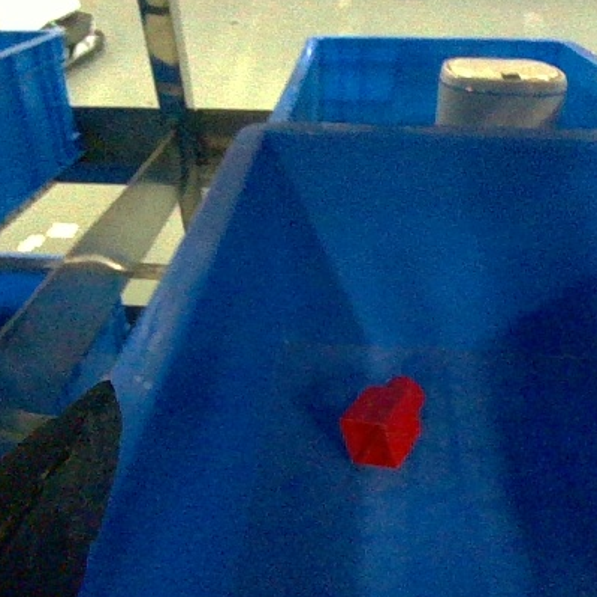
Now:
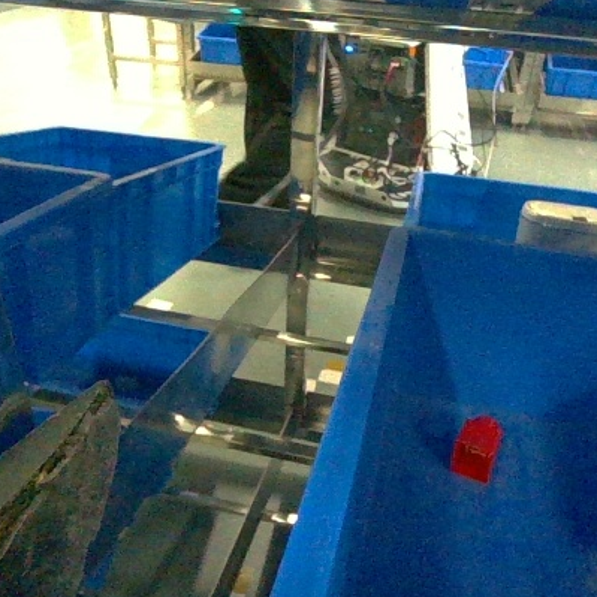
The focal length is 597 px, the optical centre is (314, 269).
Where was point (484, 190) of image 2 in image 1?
[396, 52]
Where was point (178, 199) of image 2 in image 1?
[0, 112]
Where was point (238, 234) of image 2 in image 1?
[106, 144]
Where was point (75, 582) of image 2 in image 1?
on the gripper
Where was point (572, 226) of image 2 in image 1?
[502, 88]
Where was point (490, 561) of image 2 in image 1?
[411, 596]
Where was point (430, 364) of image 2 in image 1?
[324, 306]
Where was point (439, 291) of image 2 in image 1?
[320, 209]
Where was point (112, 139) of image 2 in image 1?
out of view
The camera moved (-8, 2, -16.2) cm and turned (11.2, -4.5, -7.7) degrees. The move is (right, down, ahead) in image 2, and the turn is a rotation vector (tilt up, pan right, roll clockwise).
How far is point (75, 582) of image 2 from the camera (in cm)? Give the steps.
Same point in image 1: it moves with the camera, so can't triangulate
Depth ~ 8.6 cm
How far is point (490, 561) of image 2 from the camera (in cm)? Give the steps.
Same point in image 1: (411, 596)
Lens distortion: small
Corrected for the turn = (411, 596) rotated by (-11.2, 4.5, 7.7) degrees = (417, 791)
Disparity in y = 791 - 561 = 230 px
Pixels from centre = 791 - 269 = 522 px
Depth = (focal length * move down - pixels from centre * move ahead) / disparity = (597 * 2 - 522 * (-16.2)) / 230 = (1194 - (-8456.4)) / 230 = 9650.4 / 230 = 42.0 cm
